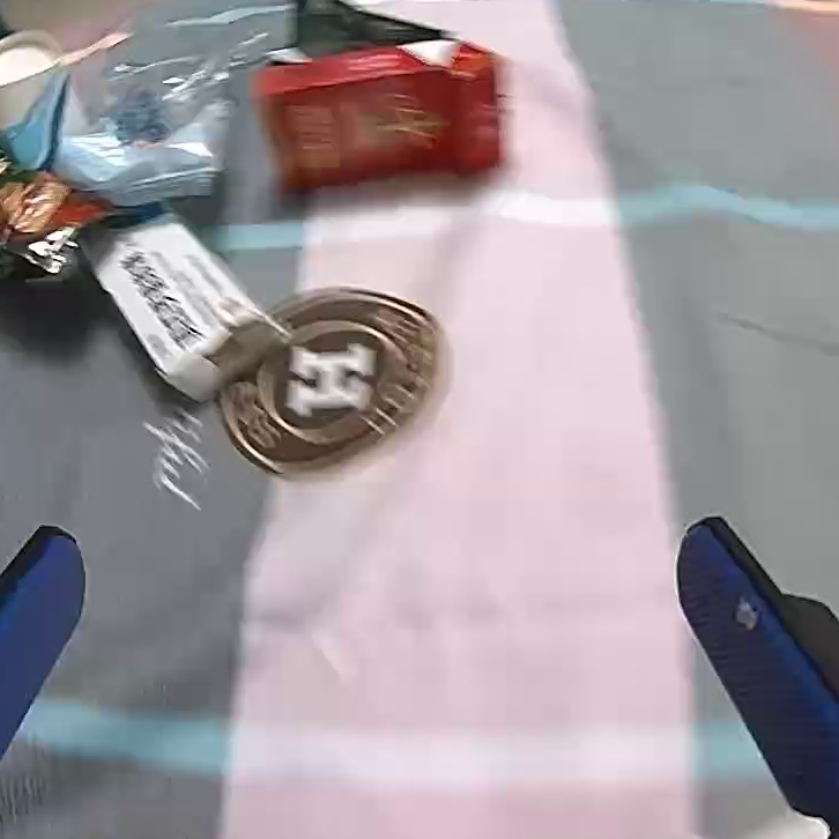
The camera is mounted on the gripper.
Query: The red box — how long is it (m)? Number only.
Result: 0.098
